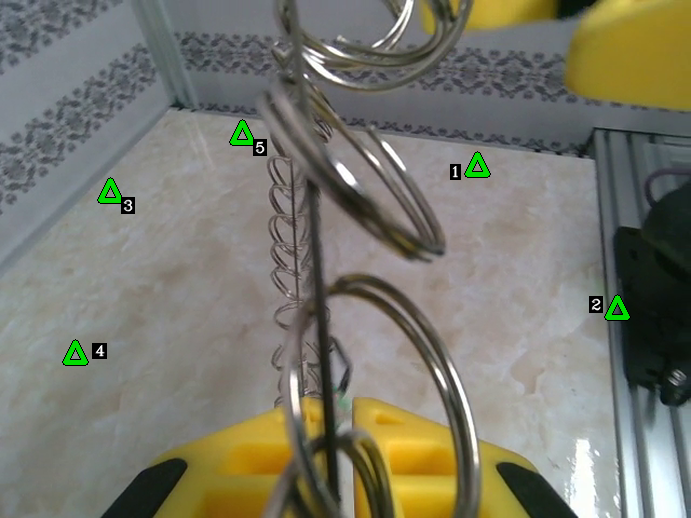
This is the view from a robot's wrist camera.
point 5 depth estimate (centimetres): 70.5
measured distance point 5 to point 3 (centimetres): 22.4
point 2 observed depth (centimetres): 43.6
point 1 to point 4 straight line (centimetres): 55.8
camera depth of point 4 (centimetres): 45.5
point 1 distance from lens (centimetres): 60.3
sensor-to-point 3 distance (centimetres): 63.5
